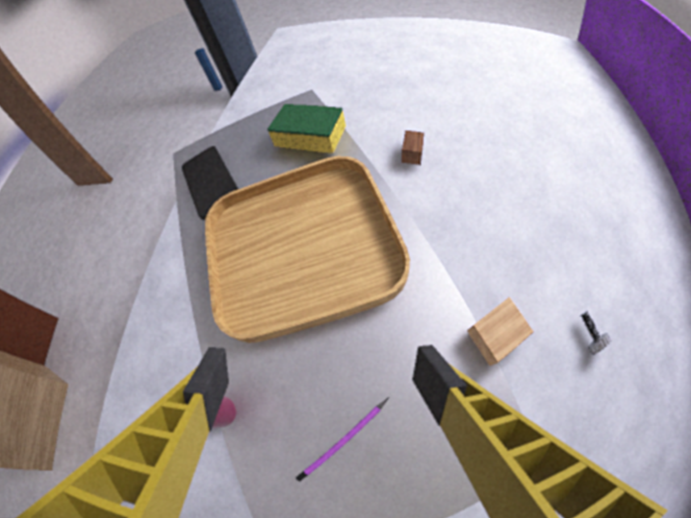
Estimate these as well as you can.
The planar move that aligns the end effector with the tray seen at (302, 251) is 0.8 centimetres left and 0.7 centimetres up.
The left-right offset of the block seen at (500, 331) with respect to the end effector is 18.9 centimetres right.
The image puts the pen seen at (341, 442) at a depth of 25.4 centimetres.
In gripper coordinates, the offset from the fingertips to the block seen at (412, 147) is 14.4 centimetres right, 14.5 centimetres up and 28.6 centimetres forward.
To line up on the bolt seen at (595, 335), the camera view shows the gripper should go down.
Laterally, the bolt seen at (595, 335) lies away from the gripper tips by 31.7 centimetres right.
